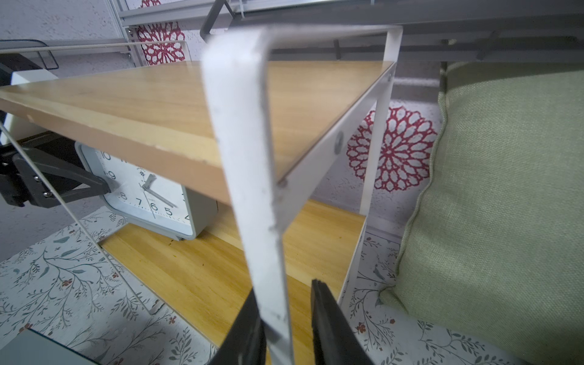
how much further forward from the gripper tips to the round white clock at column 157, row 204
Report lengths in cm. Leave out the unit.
14.5
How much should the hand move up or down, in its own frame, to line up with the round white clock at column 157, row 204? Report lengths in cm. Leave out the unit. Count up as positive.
-4.9
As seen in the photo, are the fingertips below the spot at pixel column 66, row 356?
no
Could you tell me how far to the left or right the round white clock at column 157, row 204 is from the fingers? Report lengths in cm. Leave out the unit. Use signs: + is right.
-16.3
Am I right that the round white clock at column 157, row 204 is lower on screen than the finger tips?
no
